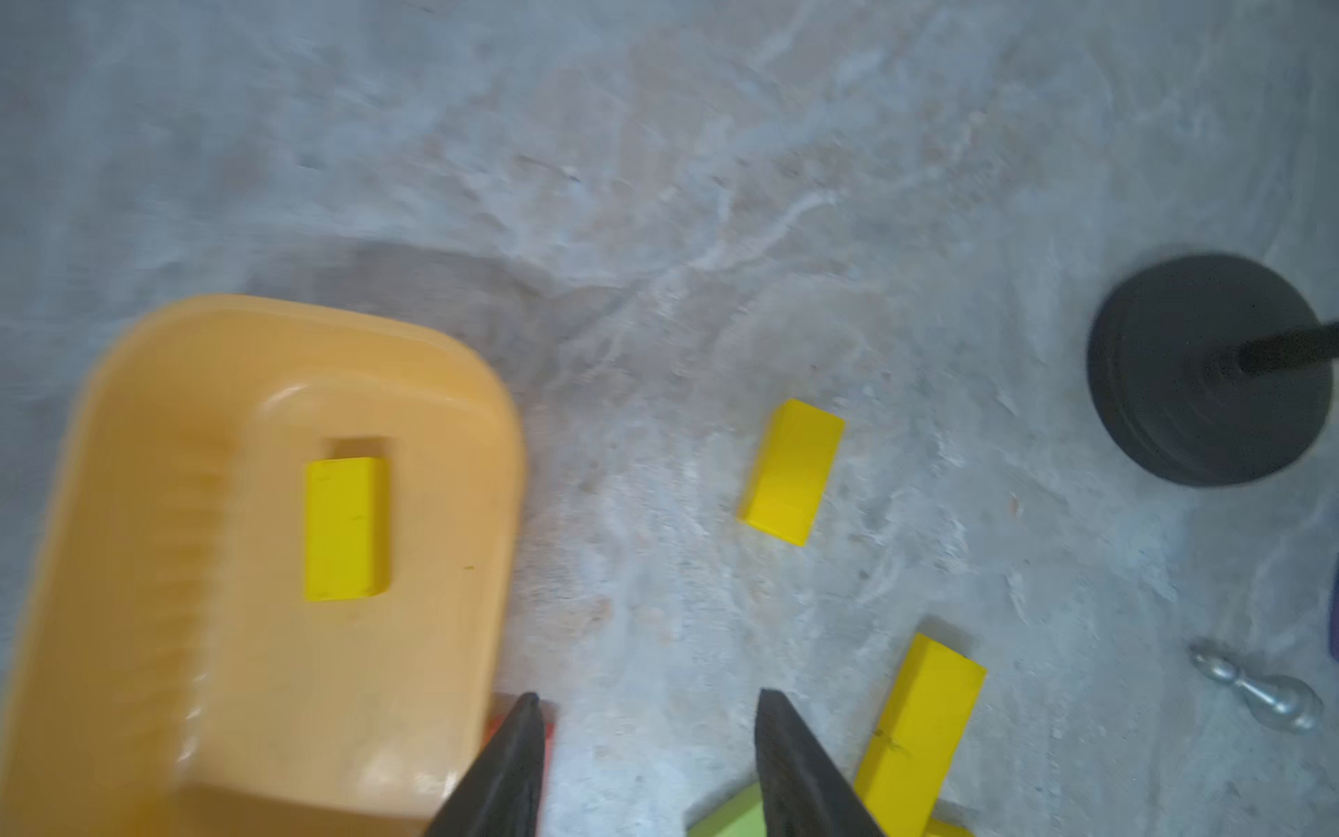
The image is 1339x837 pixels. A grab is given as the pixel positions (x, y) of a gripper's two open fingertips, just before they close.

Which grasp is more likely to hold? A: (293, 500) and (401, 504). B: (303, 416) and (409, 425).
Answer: A

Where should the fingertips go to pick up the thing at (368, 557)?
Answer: [[286, 531], [406, 522]]

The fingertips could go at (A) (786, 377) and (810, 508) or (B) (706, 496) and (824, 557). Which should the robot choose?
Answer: B

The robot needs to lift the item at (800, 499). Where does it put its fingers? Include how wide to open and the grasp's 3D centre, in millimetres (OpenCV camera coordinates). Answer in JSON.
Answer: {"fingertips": [[736, 451], [833, 492]], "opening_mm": 53, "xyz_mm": [67, 17, 241]}

